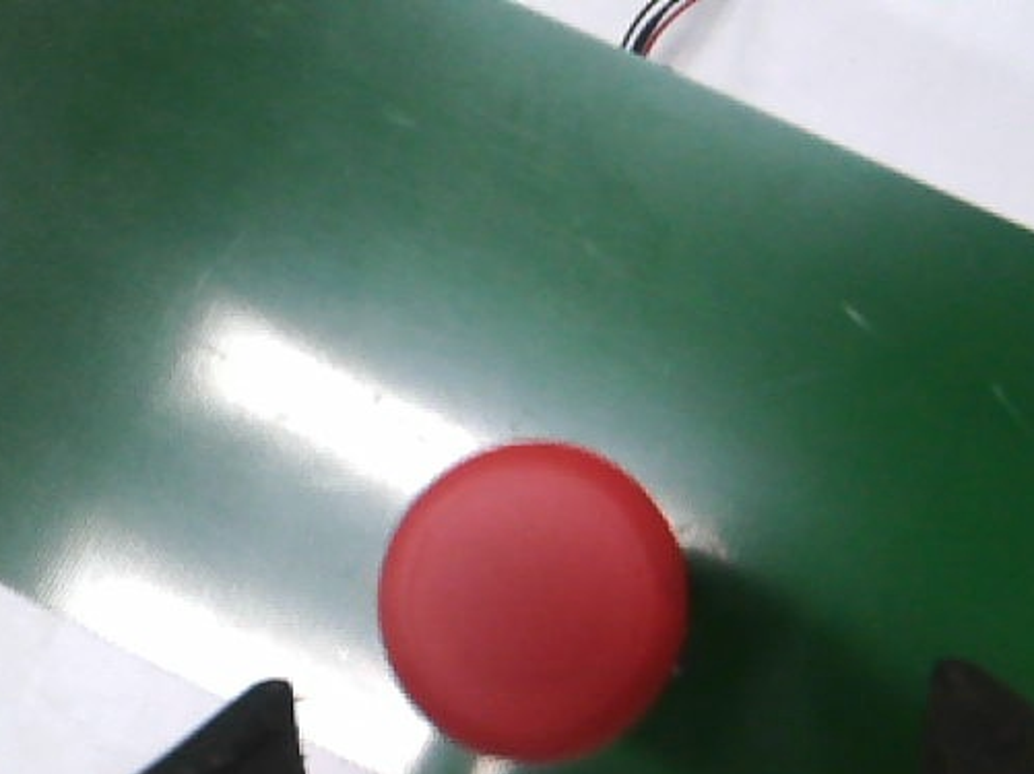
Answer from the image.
the red button span across - 3.2 cm
